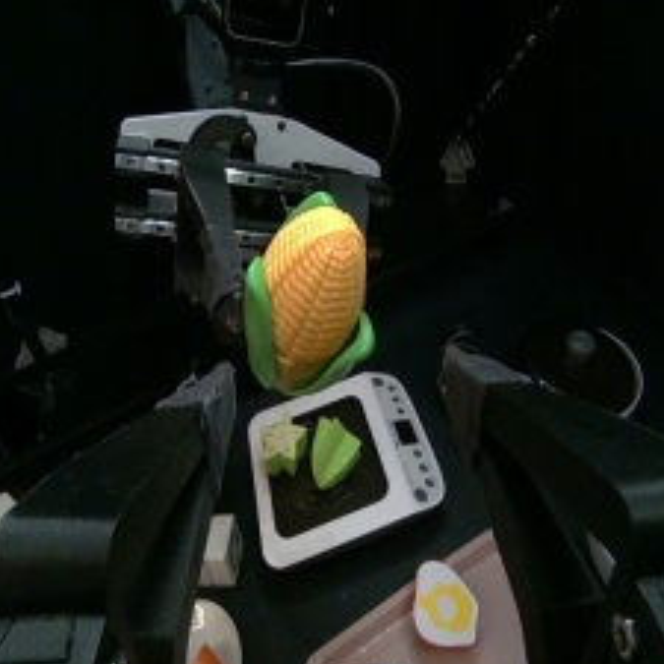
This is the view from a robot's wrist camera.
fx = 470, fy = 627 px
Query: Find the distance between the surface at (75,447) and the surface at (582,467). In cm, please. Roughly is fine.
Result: around 67 centimeters
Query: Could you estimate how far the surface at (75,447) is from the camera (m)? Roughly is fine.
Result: around 0.61 meters
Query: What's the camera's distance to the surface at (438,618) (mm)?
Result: around 400 millimeters
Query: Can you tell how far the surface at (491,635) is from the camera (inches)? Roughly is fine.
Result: around 16 inches
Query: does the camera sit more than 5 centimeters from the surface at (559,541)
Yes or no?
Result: yes
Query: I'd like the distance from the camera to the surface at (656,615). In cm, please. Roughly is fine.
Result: around 7 centimeters
